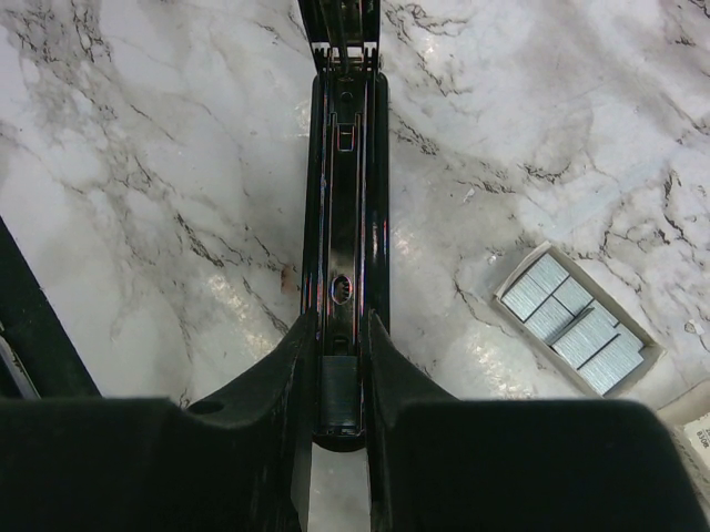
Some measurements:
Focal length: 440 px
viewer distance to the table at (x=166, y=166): 18.8 centimetres
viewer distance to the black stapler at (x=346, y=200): 14.8 centimetres
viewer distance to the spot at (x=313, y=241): 14.7 centimetres
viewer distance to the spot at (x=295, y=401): 8.4 centimetres
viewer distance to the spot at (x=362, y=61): 15.2 centimetres
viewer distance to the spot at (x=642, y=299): 17.2 centimetres
